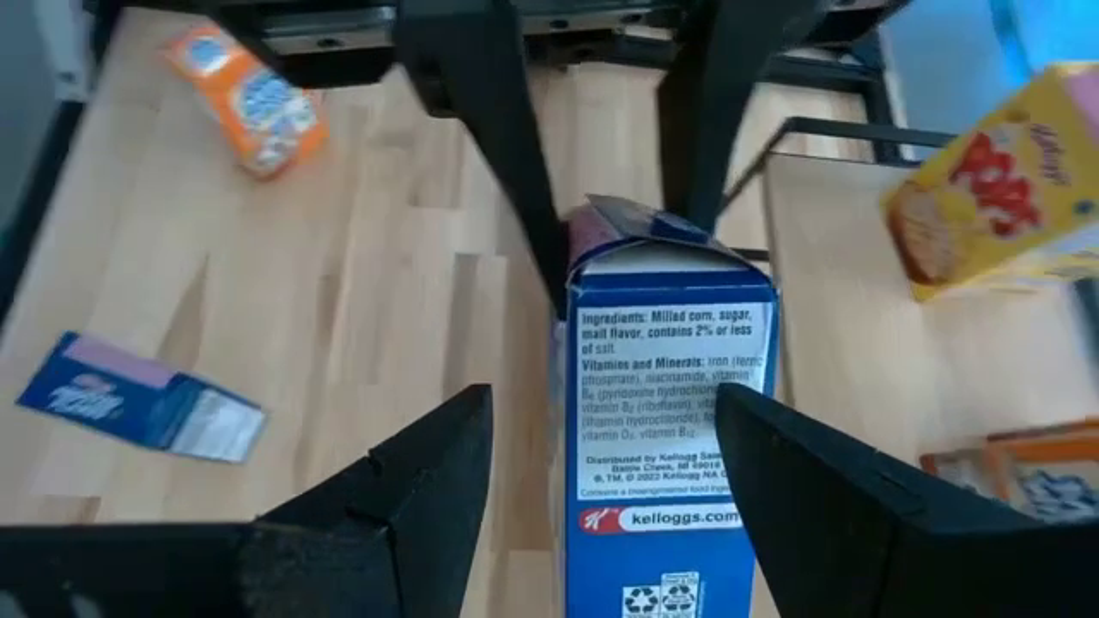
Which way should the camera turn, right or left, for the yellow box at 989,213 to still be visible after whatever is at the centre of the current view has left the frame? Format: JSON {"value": "right"}
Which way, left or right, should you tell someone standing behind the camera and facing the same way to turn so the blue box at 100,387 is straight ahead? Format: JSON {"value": "left"}
